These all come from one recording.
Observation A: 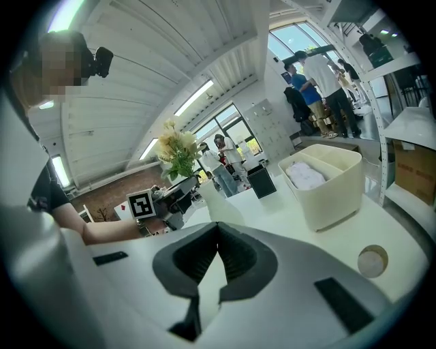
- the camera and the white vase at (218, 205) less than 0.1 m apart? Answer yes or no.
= No
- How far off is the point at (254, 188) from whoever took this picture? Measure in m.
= 0.42
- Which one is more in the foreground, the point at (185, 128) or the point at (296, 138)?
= point at (296, 138)
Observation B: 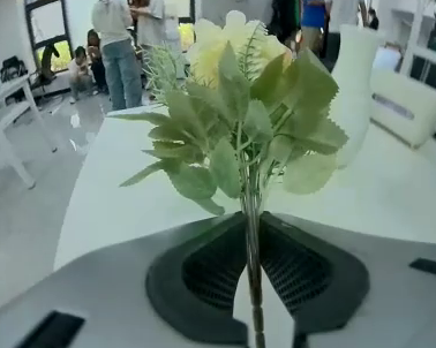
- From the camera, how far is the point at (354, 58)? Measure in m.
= 0.14
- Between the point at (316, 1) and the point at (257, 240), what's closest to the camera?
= point at (257, 240)
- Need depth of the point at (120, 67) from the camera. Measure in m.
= 1.48
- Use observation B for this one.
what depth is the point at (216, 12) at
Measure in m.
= 2.08
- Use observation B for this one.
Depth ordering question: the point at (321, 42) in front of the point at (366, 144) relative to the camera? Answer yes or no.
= No
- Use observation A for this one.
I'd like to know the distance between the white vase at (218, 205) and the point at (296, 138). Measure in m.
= 3.54
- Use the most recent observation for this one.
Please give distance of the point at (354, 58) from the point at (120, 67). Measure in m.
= 2.00
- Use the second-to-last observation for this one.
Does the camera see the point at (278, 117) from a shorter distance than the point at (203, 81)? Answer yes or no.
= No
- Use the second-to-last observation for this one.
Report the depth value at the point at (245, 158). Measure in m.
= 3.21
